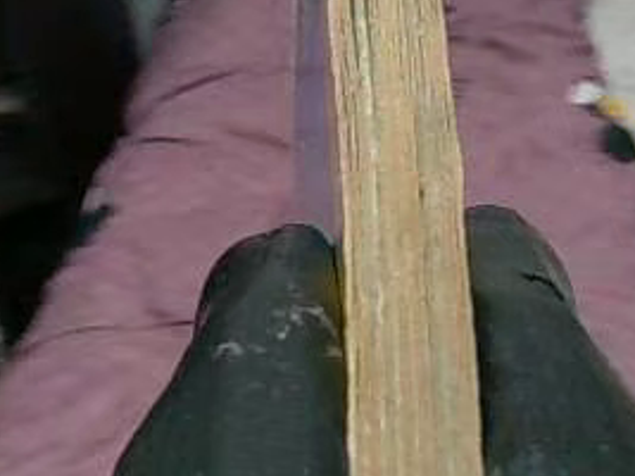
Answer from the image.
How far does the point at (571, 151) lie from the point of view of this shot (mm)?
Approximately 799 mm.

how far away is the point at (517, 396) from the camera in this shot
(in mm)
Approximately 65 mm.

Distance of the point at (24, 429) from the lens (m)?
Its depth is about 0.633 m.

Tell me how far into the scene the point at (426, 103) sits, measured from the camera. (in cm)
The point at (426, 103) sits about 7.7 cm away.

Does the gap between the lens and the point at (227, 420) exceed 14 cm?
No.

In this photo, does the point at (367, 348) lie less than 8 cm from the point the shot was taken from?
Yes.

